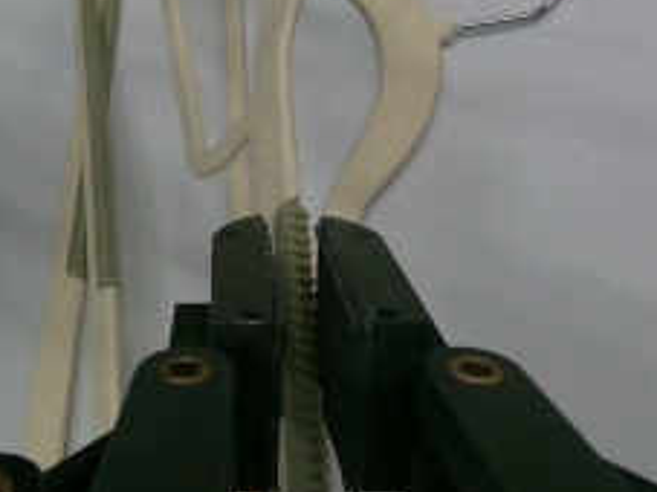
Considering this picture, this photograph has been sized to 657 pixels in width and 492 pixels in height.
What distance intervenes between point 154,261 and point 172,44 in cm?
9.4

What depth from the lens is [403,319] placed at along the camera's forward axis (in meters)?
0.077

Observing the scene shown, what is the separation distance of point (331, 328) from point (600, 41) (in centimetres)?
16.3

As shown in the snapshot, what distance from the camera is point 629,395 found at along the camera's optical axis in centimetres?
15.2

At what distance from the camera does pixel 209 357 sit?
72 mm

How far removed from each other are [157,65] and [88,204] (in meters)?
0.065

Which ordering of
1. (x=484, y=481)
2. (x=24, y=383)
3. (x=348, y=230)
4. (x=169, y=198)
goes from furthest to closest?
(x=169, y=198) → (x=24, y=383) → (x=348, y=230) → (x=484, y=481)

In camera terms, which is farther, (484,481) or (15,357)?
(15,357)

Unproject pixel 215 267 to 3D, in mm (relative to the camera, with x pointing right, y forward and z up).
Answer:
(-16, 90, -3)

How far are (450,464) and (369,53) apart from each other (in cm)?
17.5

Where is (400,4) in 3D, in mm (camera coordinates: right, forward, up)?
(25, 225, 85)

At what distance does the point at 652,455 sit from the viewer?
5.73 inches

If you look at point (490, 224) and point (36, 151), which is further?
point (36, 151)

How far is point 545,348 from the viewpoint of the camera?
160mm

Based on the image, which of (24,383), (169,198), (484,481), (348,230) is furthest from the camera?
(169,198)

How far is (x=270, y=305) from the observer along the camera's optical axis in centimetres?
8.1

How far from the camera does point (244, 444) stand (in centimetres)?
7.8

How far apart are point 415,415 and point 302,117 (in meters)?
0.144

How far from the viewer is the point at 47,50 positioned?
24.1 centimetres

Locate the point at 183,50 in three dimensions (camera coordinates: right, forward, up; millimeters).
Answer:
(-54, 228, 73)

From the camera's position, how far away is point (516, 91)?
200 millimetres
